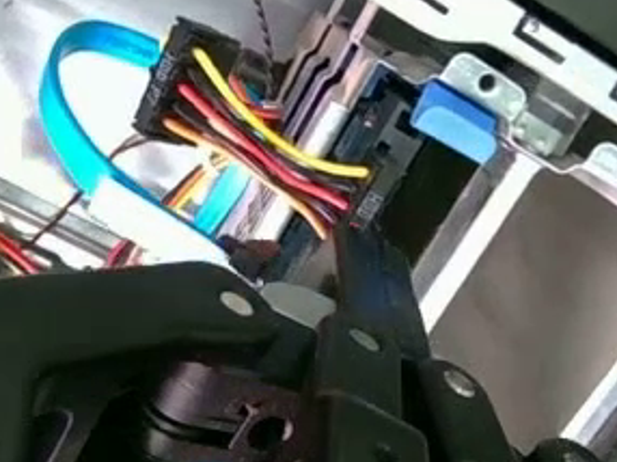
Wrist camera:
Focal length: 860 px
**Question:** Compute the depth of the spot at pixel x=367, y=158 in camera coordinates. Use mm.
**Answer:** 176 millimetres

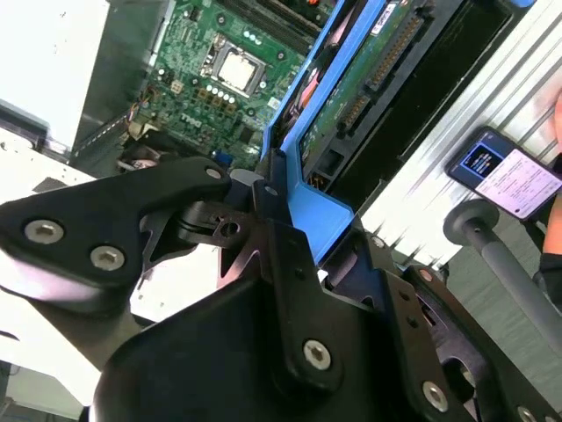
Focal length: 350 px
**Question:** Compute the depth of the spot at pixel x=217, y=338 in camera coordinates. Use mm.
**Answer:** 66 millimetres

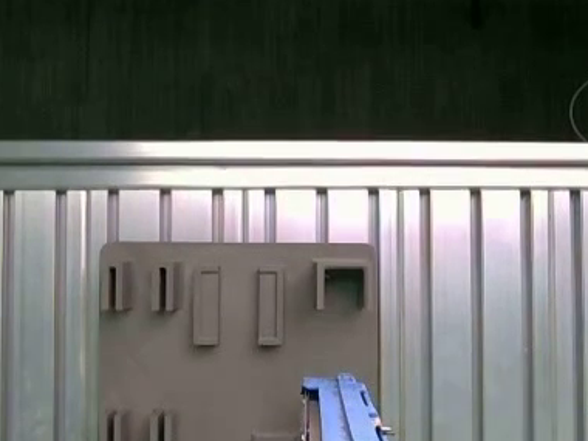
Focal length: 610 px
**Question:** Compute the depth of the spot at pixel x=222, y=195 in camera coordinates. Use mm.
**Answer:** 471 millimetres

